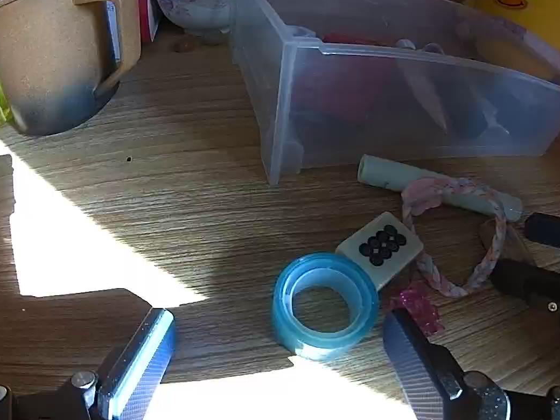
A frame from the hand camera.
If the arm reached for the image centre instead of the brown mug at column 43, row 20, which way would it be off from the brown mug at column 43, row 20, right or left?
right
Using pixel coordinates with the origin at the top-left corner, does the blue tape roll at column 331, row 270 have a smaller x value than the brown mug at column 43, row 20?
no
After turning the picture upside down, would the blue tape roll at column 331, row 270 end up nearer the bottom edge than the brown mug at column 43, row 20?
no
